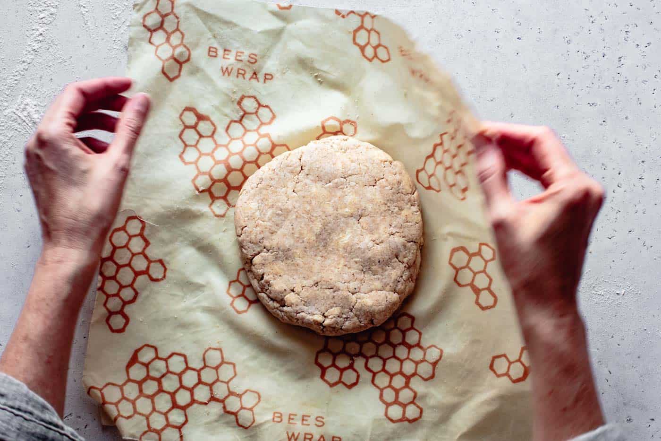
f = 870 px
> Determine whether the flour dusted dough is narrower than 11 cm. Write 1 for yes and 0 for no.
0
